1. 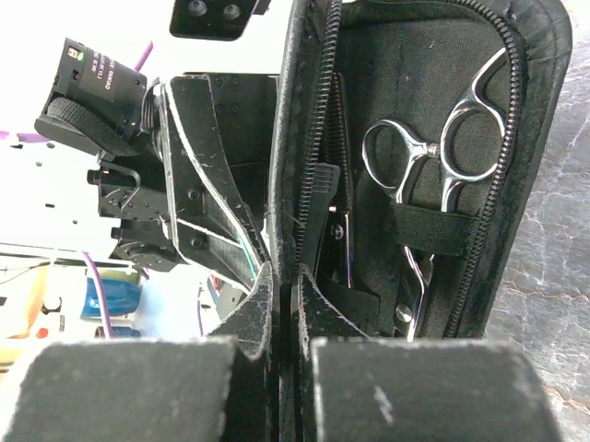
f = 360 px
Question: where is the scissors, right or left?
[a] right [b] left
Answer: [a] right

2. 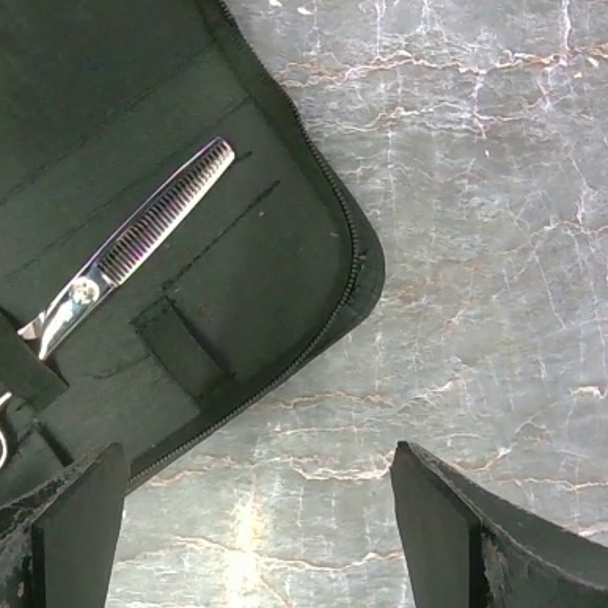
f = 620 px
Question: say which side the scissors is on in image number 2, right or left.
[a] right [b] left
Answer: [b] left

